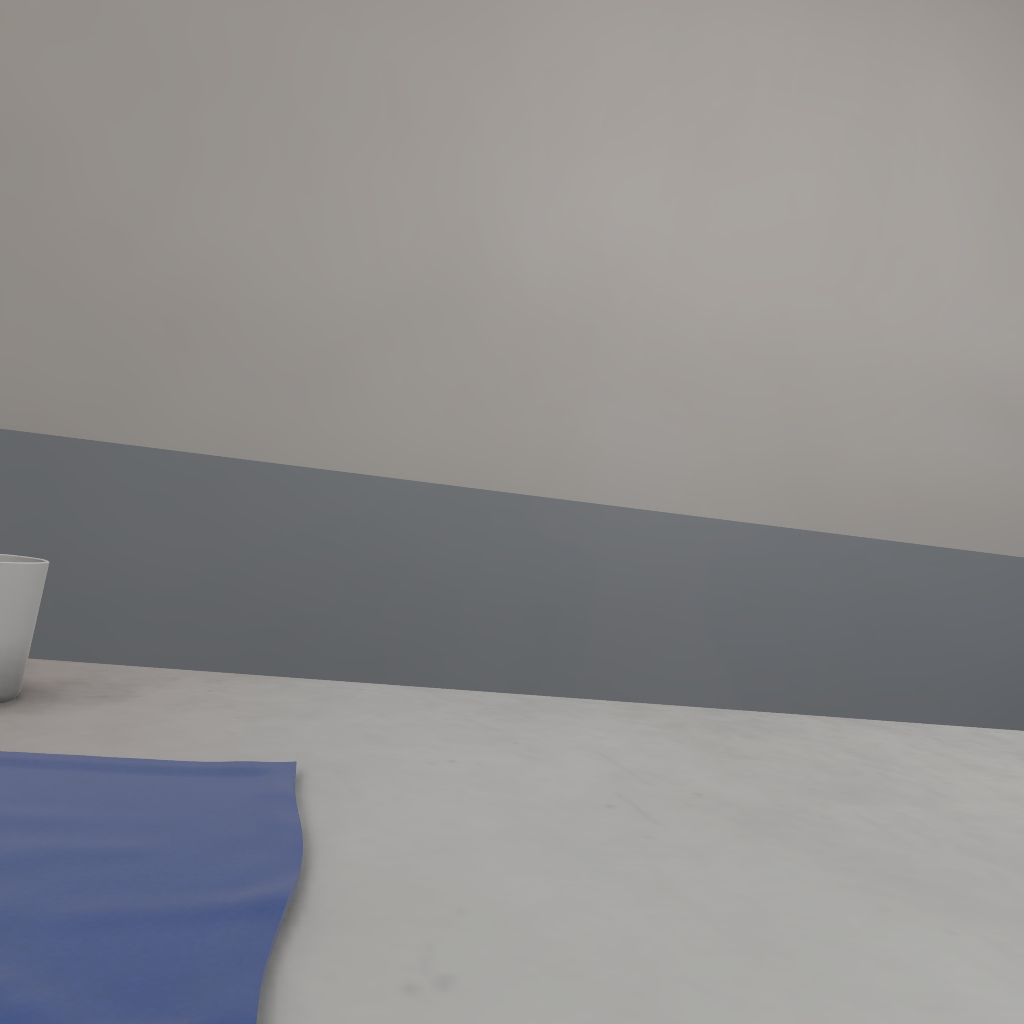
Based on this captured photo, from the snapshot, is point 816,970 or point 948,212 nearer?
point 816,970

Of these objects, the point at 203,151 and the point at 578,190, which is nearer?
the point at 203,151

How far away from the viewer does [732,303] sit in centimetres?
149.0

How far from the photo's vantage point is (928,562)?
155.9cm

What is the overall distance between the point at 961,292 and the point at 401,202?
1.220m

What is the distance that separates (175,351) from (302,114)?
1.628ft

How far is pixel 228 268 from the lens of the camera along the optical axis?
1.302 m

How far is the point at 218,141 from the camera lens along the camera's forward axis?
1.306m

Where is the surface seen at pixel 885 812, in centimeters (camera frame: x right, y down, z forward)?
(23.7, 19.1, 46.3)

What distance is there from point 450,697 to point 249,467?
79.4cm

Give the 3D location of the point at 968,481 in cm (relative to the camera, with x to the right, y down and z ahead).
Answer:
(99.4, -6.6, 158.5)

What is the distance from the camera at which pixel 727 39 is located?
150.7 cm

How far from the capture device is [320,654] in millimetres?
1311

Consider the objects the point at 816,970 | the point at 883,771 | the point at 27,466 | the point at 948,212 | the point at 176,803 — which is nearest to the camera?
the point at 816,970

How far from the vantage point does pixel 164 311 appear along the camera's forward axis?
127.9 centimetres

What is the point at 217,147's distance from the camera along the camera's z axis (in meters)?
1.305

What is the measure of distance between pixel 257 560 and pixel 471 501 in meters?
0.399

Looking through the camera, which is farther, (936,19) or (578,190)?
(936,19)

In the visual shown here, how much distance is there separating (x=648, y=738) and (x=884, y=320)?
1.325 m

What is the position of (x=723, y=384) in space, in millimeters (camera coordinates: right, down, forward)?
(430, -259, 1480)

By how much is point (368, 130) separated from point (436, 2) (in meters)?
0.291

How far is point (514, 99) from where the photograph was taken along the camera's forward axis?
4.641 feet

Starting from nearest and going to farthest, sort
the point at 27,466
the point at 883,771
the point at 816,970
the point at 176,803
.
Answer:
the point at 816,970, the point at 176,803, the point at 883,771, the point at 27,466
